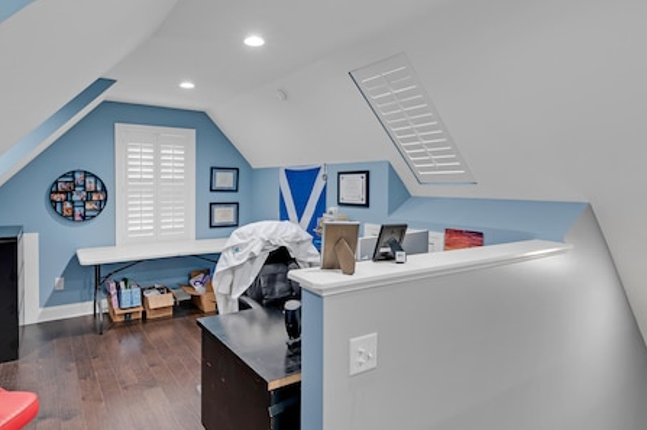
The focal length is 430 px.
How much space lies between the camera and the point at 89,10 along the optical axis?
3.68ft

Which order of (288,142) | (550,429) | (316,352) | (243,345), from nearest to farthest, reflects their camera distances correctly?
(316,352) < (243,345) < (550,429) < (288,142)

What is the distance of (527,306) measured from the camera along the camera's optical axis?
221 centimetres

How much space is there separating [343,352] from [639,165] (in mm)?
1931

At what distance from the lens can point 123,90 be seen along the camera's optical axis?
14.0 ft

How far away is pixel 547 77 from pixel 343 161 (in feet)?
7.21

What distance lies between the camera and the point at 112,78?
3730 millimetres

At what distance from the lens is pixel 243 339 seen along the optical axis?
6.94 feet

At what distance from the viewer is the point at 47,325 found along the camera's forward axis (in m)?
4.33

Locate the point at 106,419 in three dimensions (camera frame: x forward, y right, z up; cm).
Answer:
(269, -145, -137)

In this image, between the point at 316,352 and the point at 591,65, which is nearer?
the point at 316,352

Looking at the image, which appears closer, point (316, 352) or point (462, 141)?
point (316, 352)

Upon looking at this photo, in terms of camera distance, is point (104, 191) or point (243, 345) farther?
point (104, 191)

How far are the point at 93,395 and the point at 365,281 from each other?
2612 millimetres

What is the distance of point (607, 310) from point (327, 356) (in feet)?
7.54

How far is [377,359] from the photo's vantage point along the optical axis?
5.09 feet

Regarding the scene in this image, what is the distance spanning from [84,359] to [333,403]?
3.09 metres

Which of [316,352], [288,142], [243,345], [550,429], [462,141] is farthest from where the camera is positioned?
[288,142]

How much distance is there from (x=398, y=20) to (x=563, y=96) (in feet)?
3.07

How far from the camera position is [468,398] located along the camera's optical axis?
1.91m

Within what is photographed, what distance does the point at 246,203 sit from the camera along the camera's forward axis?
596 centimetres

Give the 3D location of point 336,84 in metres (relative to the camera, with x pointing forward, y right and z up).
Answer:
(3.42, 0.08, 1.00)

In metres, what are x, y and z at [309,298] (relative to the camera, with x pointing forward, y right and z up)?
(1.46, -0.05, -0.29)
